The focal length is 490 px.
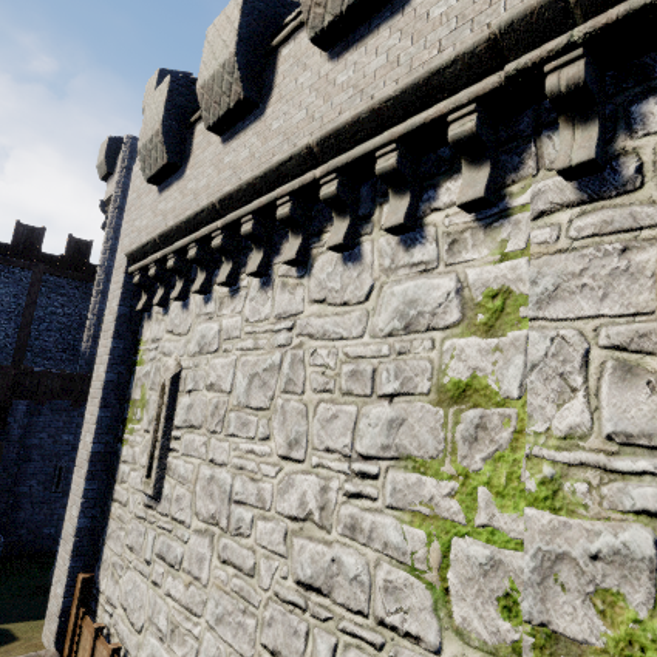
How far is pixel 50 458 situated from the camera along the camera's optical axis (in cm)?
1794

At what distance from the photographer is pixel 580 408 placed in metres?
3.34

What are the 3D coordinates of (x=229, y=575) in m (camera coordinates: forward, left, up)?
(6.79, 1.25, -3.25)

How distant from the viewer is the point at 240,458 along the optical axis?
23.4 feet

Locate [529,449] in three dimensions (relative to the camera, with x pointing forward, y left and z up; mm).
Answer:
(3603, -1536, -917)

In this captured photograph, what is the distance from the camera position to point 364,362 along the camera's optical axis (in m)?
5.39

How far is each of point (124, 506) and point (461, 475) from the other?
8.41m

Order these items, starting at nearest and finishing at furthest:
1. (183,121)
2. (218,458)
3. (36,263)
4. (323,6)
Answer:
(323,6) → (218,458) → (183,121) → (36,263)

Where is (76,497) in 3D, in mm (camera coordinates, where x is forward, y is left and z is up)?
(11335, 5221, -3557)

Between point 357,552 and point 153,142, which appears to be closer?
point 357,552

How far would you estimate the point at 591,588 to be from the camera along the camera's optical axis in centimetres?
308

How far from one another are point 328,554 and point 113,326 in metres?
8.31

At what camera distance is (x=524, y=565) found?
3.48 metres

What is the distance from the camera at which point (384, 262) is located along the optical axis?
5.42m

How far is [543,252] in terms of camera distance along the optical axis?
379 cm

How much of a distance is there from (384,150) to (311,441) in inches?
133

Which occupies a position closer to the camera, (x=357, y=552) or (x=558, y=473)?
(x=558, y=473)

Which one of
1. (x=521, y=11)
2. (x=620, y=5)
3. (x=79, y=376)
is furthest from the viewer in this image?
(x=79, y=376)

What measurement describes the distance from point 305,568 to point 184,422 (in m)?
4.10

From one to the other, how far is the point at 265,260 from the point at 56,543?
605 inches

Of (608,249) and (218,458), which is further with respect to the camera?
(218,458)

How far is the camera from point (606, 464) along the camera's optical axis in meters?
3.13

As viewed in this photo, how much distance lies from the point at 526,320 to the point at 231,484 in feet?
16.4
